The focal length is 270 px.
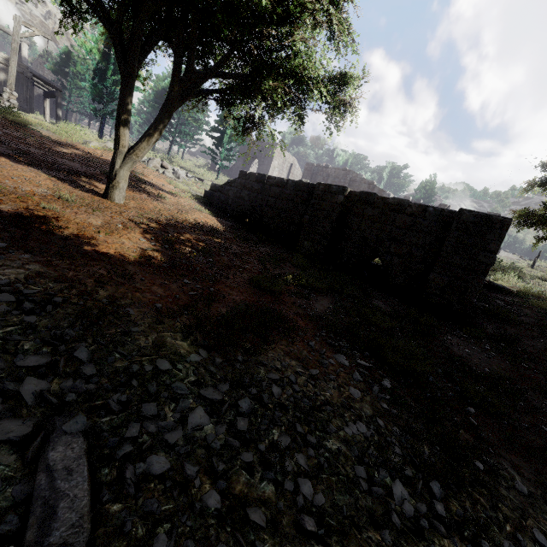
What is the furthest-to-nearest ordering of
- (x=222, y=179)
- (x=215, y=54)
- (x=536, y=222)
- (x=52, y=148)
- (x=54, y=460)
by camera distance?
(x=222, y=179), (x=536, y=222), (x=52, y=148), (x=215, y=54), (x=54, y=460)

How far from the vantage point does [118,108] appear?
7.42 meters

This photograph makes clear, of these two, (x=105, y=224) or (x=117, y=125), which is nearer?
(x=105, y=224)

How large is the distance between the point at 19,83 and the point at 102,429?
3329cm

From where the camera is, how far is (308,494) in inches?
89.0

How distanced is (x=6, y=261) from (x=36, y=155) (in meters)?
8.10

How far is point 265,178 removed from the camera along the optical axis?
1277cm

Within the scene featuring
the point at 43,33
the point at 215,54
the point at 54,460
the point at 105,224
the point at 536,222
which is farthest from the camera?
the point at 536,222

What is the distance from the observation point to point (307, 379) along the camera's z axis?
366cm

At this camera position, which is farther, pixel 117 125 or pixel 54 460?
pixel 117 125

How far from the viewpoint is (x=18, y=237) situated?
14.3 feet

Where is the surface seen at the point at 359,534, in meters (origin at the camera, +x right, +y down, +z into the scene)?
(0.66, 2.02, 2.11)

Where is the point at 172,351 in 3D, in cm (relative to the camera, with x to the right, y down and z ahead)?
(-125, 96, 337)

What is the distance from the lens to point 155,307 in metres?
4.07

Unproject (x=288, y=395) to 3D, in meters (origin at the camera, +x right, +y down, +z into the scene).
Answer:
(0.18, 1.47, 3.30)

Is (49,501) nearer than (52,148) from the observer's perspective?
Yes

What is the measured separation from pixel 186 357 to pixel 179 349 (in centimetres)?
18

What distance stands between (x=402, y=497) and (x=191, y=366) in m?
2.46

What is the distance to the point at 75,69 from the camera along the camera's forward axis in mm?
32562

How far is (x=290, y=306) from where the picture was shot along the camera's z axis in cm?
586

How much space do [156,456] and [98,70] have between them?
96.4ft

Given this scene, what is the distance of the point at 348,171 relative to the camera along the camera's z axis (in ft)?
102

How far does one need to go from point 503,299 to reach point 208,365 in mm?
12325
